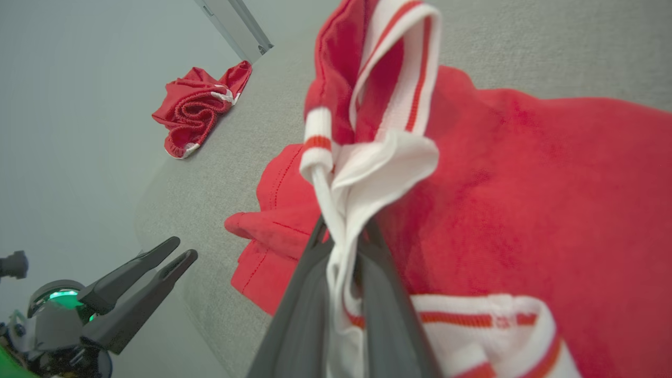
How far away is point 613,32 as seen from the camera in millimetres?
149

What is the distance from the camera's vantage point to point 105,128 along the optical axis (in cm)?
67.1

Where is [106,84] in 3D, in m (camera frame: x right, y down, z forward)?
(-0.616, -0.281, 0.669)

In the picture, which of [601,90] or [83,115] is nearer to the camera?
[601,90]

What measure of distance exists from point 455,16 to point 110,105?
852mm

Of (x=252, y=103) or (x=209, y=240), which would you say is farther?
(x=252, y=103)

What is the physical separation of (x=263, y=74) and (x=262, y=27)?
0.69 meters

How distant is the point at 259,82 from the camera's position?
40.9 cm

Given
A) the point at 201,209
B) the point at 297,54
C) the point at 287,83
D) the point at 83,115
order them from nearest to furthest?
the point at 201,209, the point at 287,83, the point at 297,54, the point at 83,115

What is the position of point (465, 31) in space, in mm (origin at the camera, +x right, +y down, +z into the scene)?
(112, -136, 221)

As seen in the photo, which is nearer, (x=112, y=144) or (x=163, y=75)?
(x=112, y=144)

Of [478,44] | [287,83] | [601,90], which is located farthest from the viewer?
[287,83]

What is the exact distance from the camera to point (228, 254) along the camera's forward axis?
0.22m

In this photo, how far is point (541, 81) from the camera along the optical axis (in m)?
0.15

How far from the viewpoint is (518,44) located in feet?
0.59

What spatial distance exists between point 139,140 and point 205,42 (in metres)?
0.42

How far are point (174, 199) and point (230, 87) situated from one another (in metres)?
0.26

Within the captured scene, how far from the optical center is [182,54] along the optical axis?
824mm

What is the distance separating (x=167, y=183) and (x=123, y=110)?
0.53 metres

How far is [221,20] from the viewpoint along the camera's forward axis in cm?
92.0

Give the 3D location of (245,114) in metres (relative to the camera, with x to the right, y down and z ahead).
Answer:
(-0.124, -0.102, 0.356)

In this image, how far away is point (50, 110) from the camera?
54.1cm

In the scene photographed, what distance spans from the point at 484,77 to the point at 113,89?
894 mm
